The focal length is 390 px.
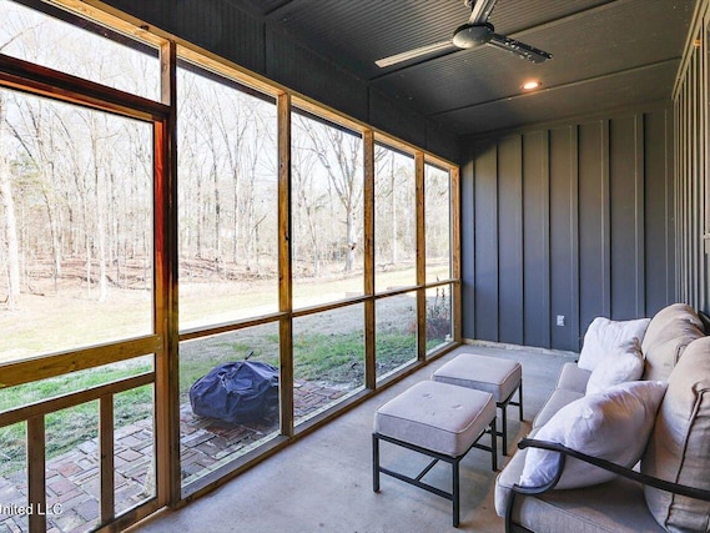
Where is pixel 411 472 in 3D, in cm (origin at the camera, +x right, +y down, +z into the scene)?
(35, 130, 249)

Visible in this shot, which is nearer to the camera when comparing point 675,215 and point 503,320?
point 675,215

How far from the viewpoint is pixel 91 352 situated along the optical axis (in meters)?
1.89

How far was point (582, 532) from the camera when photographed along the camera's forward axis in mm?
1312

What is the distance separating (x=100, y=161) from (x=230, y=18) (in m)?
1.22

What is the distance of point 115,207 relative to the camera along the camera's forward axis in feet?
6.71

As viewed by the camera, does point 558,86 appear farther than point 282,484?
Yes

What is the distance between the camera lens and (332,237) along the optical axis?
11.5 ft

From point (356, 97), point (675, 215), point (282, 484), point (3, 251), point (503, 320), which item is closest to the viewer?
point (3, 251)

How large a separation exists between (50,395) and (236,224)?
1.34 metres

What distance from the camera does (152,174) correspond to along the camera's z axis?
2164 millimetres

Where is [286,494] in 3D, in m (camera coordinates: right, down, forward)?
(-0.40, 1.32, 2.29)

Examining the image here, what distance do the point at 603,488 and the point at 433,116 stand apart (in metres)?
4.36

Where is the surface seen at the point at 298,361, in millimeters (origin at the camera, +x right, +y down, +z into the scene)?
(-450, 760, 3161)

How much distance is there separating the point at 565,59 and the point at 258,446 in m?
4.02

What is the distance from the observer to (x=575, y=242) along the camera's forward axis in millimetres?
5055

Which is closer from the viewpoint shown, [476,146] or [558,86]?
[558,86]

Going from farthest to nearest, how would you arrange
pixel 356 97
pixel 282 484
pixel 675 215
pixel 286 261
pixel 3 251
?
1. pixel 675 215
2. pixel 356 97
3. pixel 286 261
4. pixel 282 484
5. pixel 3 251

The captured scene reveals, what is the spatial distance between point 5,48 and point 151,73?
653mm

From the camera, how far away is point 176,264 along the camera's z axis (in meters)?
2.22

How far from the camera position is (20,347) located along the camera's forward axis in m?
1.70

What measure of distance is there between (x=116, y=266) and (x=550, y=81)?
411 centimetres

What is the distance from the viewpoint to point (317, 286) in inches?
132
